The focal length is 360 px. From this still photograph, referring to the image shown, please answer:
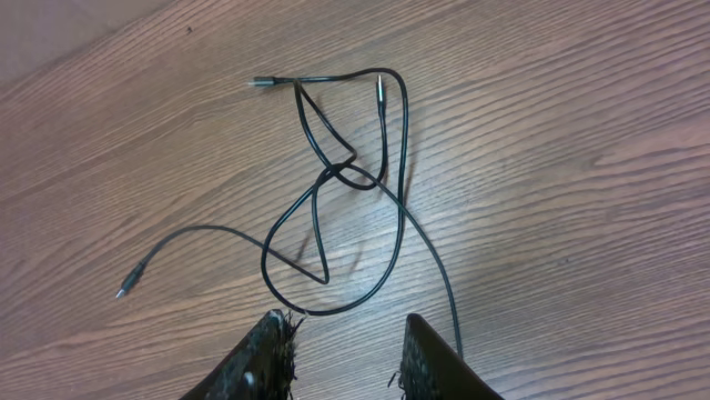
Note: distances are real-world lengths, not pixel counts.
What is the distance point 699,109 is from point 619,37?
0.326ft

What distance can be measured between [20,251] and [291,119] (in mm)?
424

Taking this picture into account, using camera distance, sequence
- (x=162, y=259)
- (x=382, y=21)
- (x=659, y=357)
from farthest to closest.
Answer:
(x=162, y=259) → (x=382, y=21) → (x=659, y=357)

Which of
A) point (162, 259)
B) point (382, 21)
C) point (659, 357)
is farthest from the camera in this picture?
point (162, 259)

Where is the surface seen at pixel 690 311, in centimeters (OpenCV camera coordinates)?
(30.5, 10.2, 32.2)

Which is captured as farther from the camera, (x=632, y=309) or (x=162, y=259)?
(x=162, y=259)

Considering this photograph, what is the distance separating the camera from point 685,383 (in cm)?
31.8

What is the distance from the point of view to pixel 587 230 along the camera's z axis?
0.34 metres

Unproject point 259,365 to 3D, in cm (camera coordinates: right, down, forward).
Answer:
(-1.7, 3.1, 6.6)

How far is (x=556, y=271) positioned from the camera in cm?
34.8

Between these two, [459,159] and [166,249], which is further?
[166,249]

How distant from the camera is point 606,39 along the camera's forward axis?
35.8cm

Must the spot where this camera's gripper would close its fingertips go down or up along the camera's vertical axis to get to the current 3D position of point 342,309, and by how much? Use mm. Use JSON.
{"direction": "down", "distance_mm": 85}

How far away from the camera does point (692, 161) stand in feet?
1.09

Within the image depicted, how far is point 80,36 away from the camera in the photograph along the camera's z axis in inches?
19.08

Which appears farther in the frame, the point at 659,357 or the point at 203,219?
the point at 203,219

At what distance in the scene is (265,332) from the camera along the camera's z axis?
7.8cm

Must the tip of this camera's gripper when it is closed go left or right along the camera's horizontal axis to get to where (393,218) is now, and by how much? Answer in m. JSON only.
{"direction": "right", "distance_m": 0.045}

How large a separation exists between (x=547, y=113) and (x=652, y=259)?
0.17m

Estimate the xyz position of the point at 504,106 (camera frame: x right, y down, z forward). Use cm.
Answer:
(15.9, -9.5, 37.3)

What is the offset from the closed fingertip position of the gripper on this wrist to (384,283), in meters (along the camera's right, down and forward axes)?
(0.035, 0.056, 0.286)

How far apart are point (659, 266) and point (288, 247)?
1.196ft

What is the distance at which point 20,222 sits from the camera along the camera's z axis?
0.49m

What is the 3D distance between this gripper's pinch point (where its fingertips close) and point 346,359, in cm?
31.8

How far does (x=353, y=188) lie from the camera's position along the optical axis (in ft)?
1.30

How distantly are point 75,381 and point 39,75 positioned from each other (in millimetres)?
426

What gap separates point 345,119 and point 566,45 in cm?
24.0
